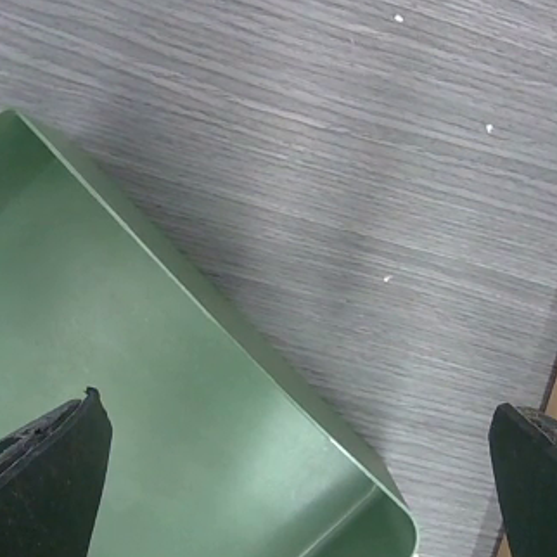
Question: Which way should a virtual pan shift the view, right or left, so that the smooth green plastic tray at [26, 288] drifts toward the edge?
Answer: Right

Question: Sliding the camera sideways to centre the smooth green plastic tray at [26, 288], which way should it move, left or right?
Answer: Left

